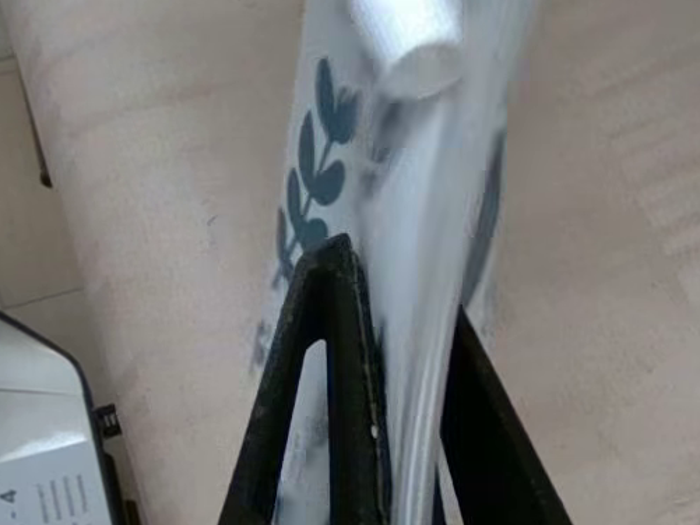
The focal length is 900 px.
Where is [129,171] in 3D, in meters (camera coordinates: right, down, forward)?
(-0.053, -0.022, 0.212)

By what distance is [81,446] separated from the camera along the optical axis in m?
0.694

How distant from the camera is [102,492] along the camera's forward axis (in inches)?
26.88

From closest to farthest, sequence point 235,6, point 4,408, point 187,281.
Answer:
point 187,281 < point 235,6 < point 4,408

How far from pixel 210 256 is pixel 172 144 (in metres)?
0.030

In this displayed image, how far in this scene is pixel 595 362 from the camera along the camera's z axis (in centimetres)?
19.6

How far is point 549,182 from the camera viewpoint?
21.6cm

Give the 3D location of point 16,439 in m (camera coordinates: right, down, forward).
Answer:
(-0.265, 0.139, 0.690)

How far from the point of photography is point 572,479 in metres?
0.184

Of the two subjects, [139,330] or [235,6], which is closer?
[139,330]

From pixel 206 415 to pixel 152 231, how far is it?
0.149ft

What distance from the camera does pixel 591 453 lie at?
18.7 centimetres

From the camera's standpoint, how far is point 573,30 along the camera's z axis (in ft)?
0.778

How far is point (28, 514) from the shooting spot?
66.8 centimetres

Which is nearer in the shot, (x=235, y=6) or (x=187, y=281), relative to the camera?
(x=187, y=281)

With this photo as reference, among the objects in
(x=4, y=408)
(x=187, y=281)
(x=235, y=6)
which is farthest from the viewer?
(x=4, y=408)

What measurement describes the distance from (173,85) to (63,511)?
1.773 ft

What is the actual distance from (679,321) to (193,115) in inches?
4.79

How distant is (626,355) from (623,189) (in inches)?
1.67

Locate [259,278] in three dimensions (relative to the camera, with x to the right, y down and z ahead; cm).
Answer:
(-2.1, 0.3, 20.2)

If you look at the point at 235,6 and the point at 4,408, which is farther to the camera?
the point at 4,408

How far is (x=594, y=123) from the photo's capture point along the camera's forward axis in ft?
0.738

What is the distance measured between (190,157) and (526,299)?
8.4 centimetres
